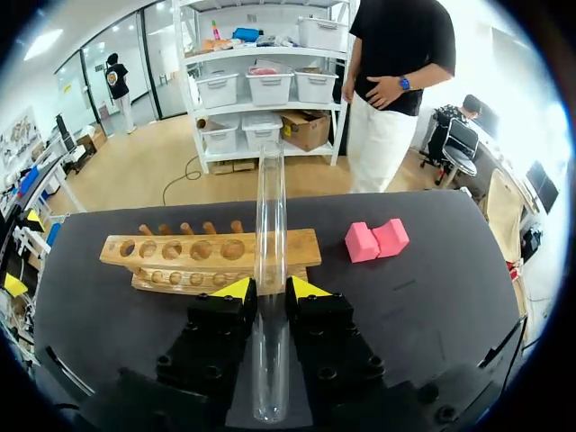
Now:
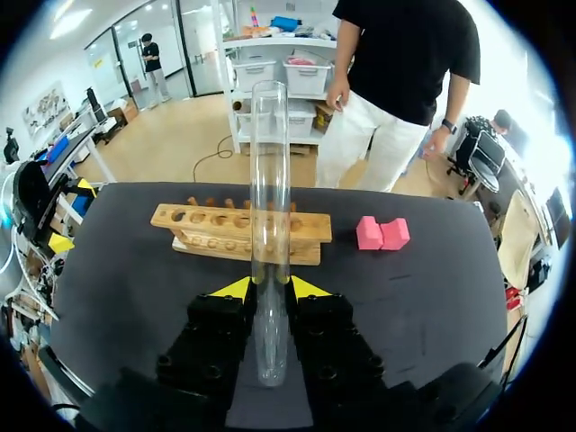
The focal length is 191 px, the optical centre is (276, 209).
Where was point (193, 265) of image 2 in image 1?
[158, 305]
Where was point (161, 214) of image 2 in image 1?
[110, 248]
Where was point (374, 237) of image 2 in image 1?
[369, 245]
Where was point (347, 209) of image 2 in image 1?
[332, 217]
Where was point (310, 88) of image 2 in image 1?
[275, 98]
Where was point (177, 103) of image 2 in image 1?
[144, 127]
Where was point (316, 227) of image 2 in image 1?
[298, 248]
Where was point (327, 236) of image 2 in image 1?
[314, 257]
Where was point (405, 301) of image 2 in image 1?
[414, 311]
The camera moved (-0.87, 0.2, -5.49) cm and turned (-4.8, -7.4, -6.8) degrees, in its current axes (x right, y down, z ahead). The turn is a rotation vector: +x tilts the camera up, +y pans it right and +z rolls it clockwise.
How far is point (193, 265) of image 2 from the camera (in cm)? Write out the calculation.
Match in image 1: (158, 305)
Lens distortion: too large to triangulate
Depth by eye ≈ 27.6 cm
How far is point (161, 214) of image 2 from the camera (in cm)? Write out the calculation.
Match in image 1: (110, 248)
Lens distortion: too large to triangulate
Depth by eye ≈ 23.4 cm
